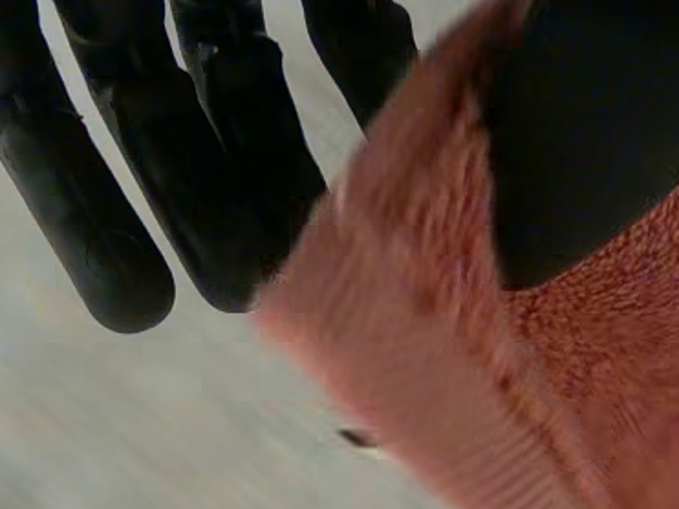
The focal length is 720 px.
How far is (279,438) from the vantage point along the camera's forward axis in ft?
2.21

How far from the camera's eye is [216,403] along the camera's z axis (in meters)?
0.67

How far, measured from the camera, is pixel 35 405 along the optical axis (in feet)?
2.10

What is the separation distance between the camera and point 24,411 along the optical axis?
0.64 metres

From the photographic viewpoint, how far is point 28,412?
63.8 cm

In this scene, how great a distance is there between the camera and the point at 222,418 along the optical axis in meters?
0.67

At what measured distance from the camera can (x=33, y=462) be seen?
2.080 ft
